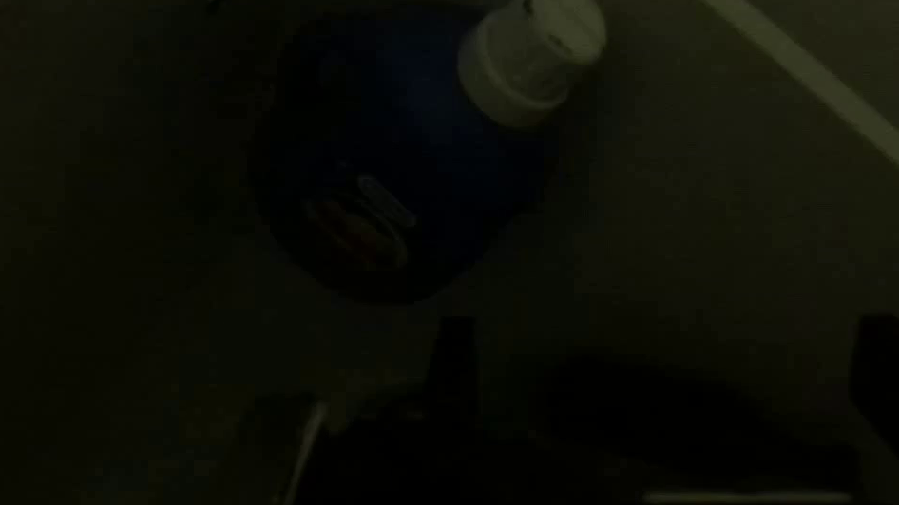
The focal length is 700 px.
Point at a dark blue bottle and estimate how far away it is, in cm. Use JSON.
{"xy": [391, 148], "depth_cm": 16.4}
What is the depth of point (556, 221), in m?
0.20
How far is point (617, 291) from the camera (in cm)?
21.1
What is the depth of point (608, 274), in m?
0.21
